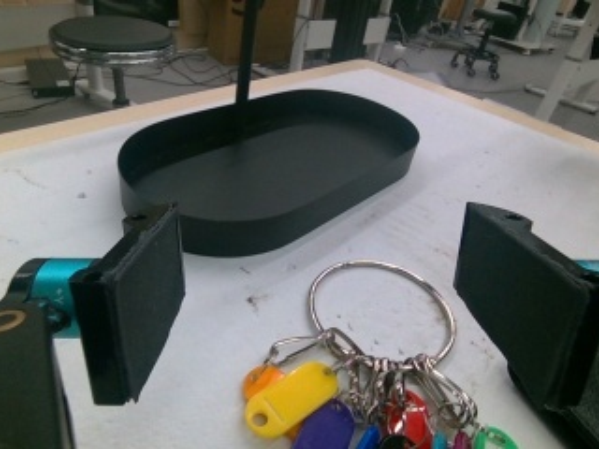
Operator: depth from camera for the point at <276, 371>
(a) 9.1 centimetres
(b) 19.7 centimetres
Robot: (b) 19.7 centimetres
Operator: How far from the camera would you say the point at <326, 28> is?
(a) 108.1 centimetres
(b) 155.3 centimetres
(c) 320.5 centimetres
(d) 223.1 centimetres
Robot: (d) 223.1 centimetres
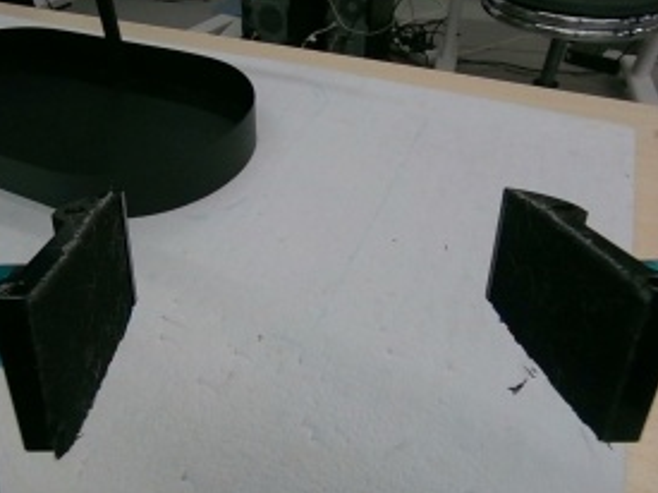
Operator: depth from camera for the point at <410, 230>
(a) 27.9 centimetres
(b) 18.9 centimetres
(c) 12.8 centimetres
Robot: (a) 27.9 centimetres
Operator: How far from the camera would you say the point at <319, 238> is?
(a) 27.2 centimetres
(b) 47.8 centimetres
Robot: (a) 27.2 centimetres
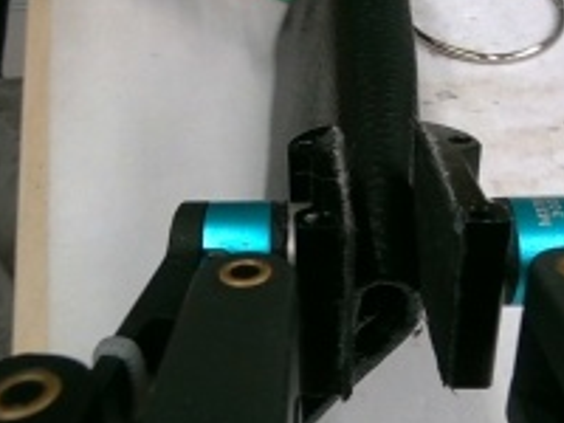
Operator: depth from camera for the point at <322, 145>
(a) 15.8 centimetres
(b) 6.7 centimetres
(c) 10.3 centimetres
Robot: (c) 10.3 centimetres
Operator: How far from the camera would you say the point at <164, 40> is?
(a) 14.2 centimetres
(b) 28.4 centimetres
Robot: (b) 28.4 centimetres
